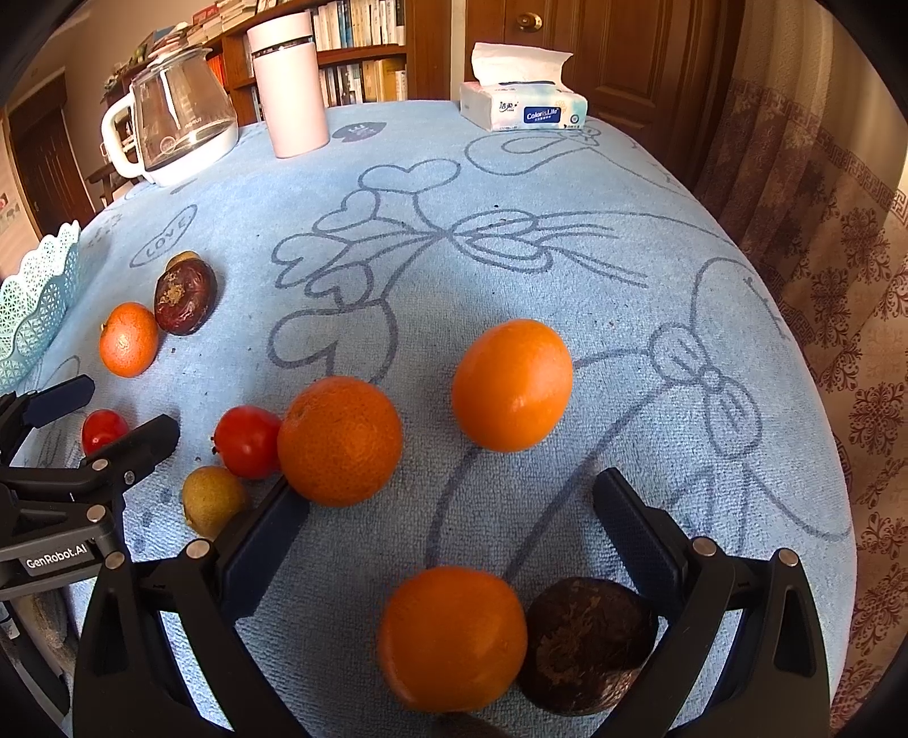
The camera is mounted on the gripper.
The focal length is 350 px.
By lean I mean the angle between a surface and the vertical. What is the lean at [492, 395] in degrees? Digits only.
50
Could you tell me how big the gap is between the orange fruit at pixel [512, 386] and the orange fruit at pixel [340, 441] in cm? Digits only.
1.7
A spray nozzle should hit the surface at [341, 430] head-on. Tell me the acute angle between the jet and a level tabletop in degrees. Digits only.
79
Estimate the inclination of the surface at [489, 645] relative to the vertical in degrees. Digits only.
81
